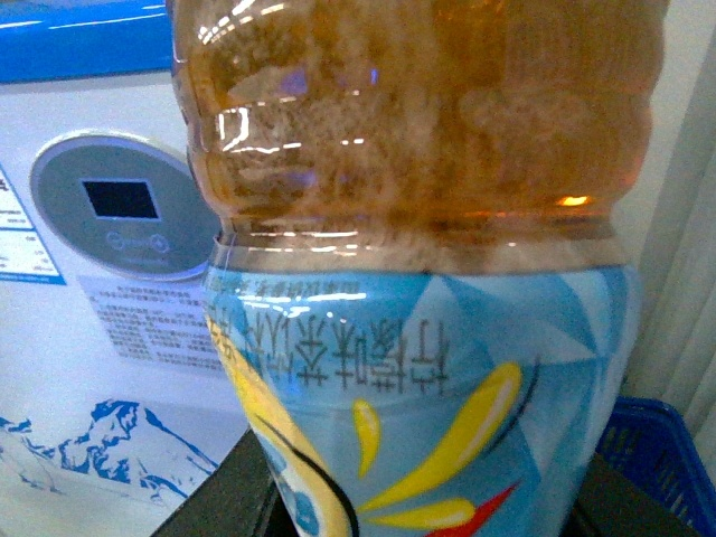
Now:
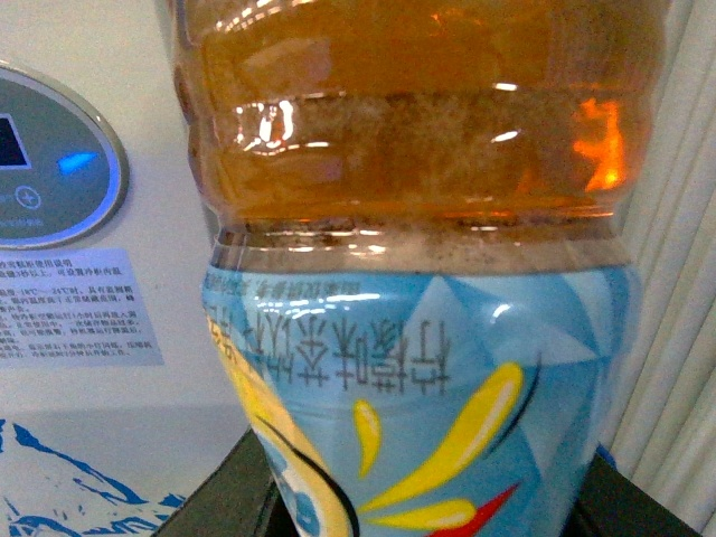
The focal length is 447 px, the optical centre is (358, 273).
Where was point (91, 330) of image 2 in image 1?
[203, 348]
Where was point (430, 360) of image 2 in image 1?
moved
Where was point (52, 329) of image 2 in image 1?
[173, 343]
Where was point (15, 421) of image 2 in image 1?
[146, 406]
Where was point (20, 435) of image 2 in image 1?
[149, 417]
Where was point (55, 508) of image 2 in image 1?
[173, 474]
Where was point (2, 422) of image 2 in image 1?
[137, 404]
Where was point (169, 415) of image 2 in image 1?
hidden
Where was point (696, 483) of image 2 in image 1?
out of view
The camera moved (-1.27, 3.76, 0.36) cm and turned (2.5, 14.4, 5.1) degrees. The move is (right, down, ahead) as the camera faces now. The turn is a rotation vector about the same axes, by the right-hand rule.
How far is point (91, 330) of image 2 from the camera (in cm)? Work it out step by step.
In image 1: (203, 348)
Lens distortion: small
With the camera's turn undone = (203, 348) rotated by (-2.5, -14.4, -5.1) degrees = (69, 401)
Shift in y = 401 - 330 = 71 px
Pixels from centre = 401 - 273 = 128 px
Depth = (focal length · move down - pixels from centre · move ahead) / shift = (447 · 3.76 - 128 · 0.36) / 71 = (1680.72 - 46.08) / 71 = 1634.64 / 71 = 23.0 cm
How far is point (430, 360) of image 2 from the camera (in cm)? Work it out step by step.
In image 1: it moved, so can't triangulate
Depth by eye ≈ 5.4 cm
